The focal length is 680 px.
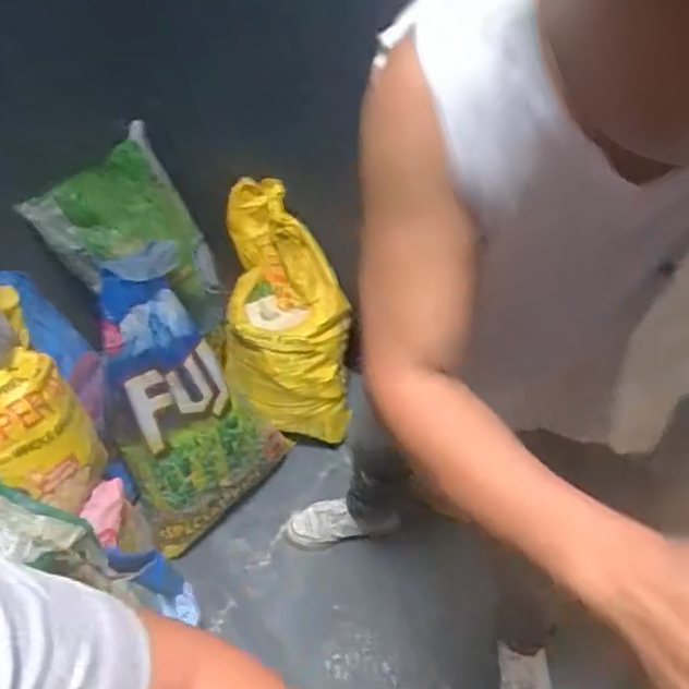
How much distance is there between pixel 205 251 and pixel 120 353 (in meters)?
0.45

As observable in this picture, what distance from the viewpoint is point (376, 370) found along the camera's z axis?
0.56 meters

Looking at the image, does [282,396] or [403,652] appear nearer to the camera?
[403,652]

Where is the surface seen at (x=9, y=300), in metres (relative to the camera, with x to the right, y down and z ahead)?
(-0.659, -0.087, 1.337)

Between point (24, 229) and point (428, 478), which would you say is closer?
point (428, 478)

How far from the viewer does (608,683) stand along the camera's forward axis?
123.9 centimetres

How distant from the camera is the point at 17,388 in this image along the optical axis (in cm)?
114.7

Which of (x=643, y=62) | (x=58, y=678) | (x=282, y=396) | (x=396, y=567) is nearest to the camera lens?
(x=58, y=678)

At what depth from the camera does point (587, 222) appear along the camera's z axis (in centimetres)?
49.6

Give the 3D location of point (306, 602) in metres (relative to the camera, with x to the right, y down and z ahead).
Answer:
(-0.080, 0.551, 1.455)

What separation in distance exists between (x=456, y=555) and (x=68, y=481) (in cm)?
75.5

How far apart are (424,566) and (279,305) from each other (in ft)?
2.15

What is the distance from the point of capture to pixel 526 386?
626 mm

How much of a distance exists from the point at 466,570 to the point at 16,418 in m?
0.88

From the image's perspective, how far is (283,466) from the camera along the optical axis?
1.63 metres

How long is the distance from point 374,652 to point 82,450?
27.70 inches

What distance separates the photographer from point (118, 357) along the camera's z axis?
4.511ft

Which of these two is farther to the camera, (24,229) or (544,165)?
(24,229)

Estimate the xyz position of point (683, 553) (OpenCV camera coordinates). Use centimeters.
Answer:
(18.6, 11.4, 37.3)

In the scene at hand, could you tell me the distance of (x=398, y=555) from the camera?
56.29 inches

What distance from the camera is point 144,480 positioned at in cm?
140.9

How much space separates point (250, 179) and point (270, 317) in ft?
1.03

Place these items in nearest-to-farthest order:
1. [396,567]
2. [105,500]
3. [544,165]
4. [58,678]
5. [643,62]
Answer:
[58,678]
[643,62]
[544,165]
[105,500]
[396,567]
